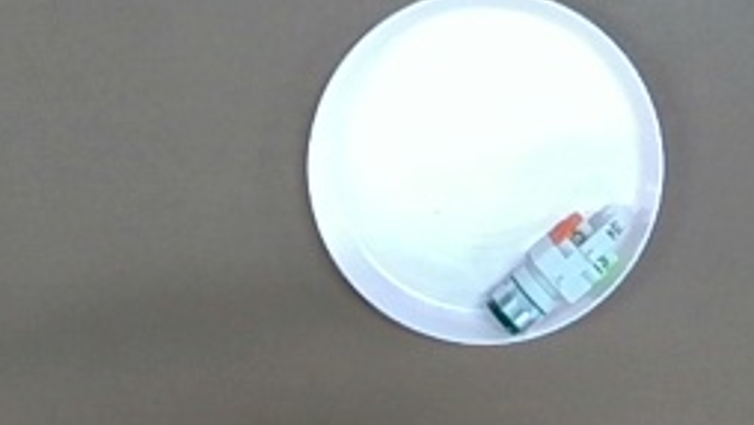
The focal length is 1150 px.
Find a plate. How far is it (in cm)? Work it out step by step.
Pixel: (485, 114)
Endpoints: (310, 166), (663, 166)
Apparent size = 663 - 310 = 353 px
Actual size ≈ 18.4 cm
Depth = focal length * actual size / apparent size = 1150 * 18.4 / 353 = 59.9 cm
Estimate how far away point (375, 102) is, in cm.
60.2
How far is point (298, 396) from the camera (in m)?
0.633
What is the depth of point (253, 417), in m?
0.635
